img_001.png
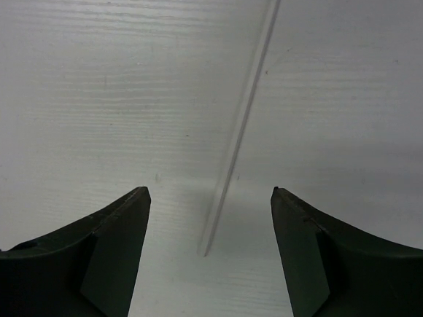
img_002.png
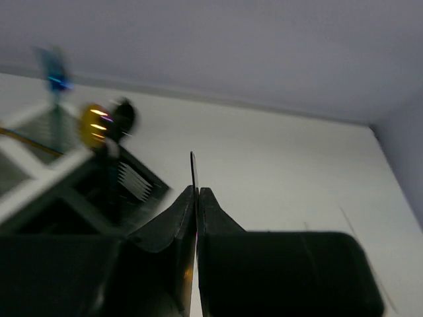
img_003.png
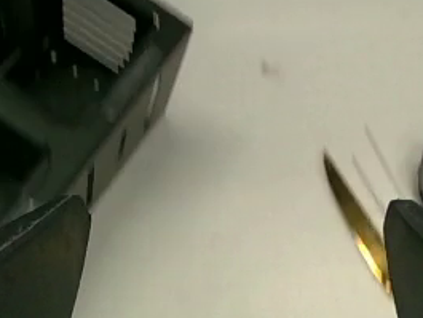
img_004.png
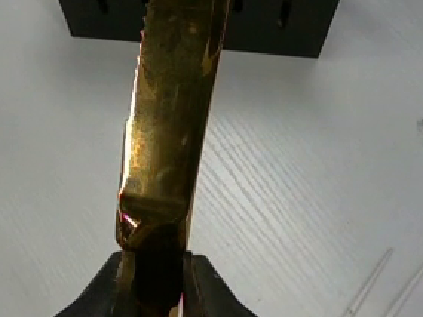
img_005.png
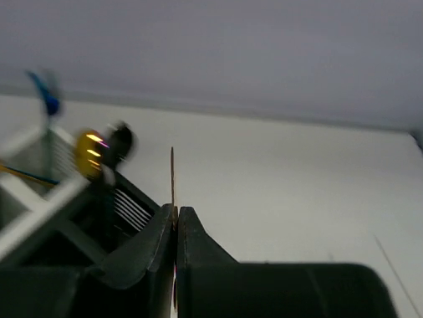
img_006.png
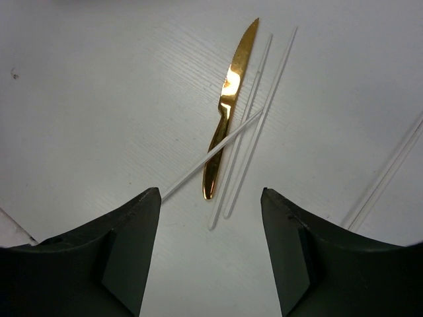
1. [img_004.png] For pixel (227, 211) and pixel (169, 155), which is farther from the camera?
Pixel (227, 211), it's more distant.
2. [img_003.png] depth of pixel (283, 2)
Looks like 508 mm.
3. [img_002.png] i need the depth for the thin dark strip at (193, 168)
Maybe 526 mm.
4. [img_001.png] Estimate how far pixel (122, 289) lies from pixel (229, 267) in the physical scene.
Best guess: 113 mm.
